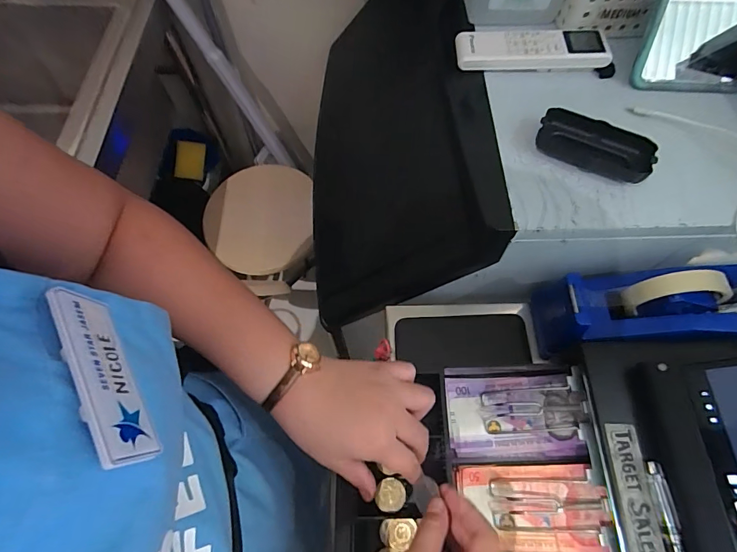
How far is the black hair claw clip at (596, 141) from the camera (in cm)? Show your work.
Edges: (538, 128), (654, 167)
Actual size ≈ 12.5 cm
Size in the image = √((654 - 538)² + (167 - 128)²) = 122 px
Focal length ≈ 410 px
Distance = focal length × actual size / size in the image = 410 × 12.5 / 122 = 42.0 cm
